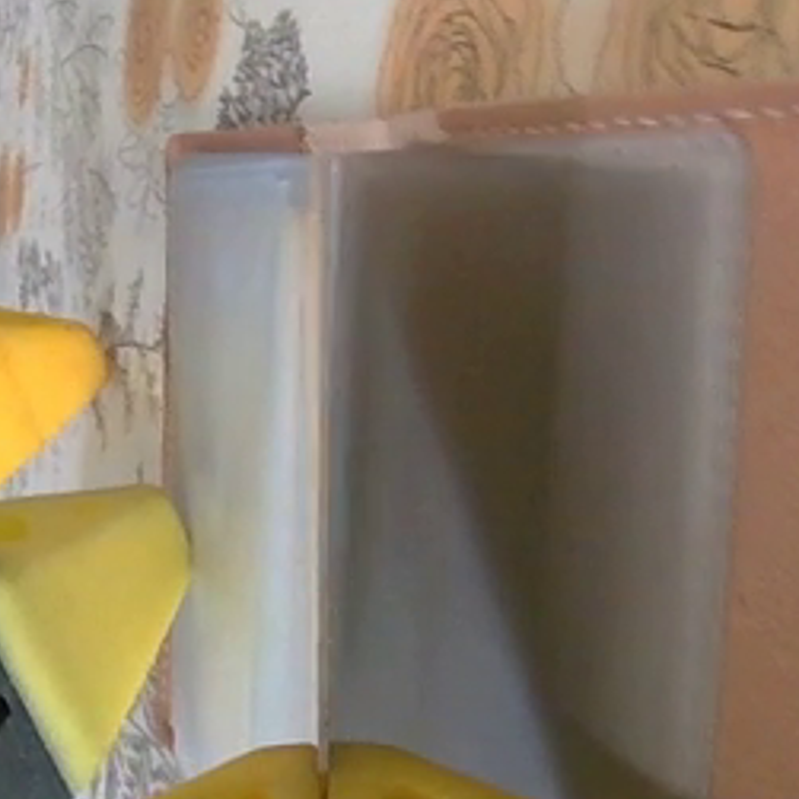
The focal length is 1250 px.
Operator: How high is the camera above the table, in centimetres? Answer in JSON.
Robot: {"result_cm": 6.3}
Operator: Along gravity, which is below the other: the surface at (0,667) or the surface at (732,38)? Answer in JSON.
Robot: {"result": "surface at (732,38)"}
